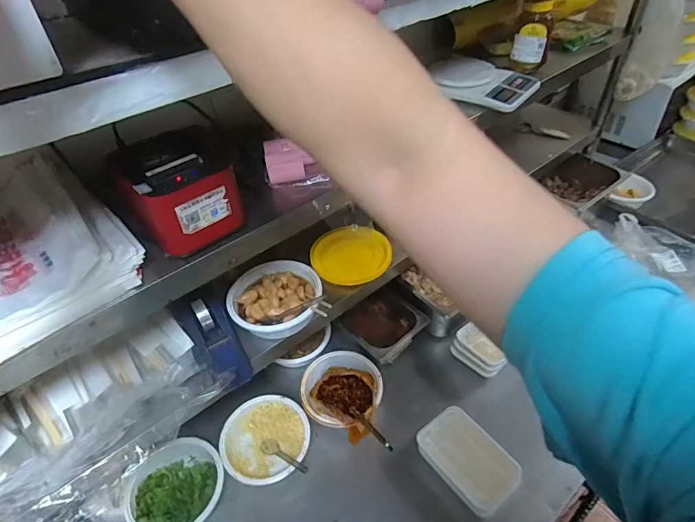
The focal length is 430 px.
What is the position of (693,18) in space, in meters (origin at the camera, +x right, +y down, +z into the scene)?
(1.066, -0.749, 1.327)

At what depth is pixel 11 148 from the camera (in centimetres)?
38.3

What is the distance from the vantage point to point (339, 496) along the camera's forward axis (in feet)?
2.613

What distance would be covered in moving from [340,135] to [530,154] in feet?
4.018

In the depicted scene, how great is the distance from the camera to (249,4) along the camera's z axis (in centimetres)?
21.9

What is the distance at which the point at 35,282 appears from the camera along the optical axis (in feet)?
1.719

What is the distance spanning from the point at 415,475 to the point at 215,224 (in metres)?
0.666

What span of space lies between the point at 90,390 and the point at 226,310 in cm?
23.7

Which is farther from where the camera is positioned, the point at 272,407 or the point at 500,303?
the point at 272,407

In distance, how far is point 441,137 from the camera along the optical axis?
0.720ft

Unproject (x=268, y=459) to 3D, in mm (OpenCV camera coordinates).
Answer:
(-158, 399, 865)

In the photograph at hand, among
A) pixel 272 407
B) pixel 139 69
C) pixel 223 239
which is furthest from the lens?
pixel 272 407

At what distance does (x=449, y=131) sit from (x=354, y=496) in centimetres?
76.0

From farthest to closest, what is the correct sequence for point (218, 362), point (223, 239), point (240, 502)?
point (240, 502) → point (218, 362) → point (223, 239)

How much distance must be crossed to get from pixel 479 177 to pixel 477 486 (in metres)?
0.736

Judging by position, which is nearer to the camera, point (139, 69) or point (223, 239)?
point (139, 69)

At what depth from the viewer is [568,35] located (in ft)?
3.380

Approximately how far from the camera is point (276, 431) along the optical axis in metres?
0.881

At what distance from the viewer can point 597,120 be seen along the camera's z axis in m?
1.285

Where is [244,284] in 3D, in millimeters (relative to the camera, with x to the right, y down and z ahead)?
(-198, 46, 831)

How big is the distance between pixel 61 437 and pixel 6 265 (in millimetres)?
245

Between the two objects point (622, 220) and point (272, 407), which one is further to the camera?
point (622, 220)

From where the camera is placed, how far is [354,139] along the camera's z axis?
231 mm
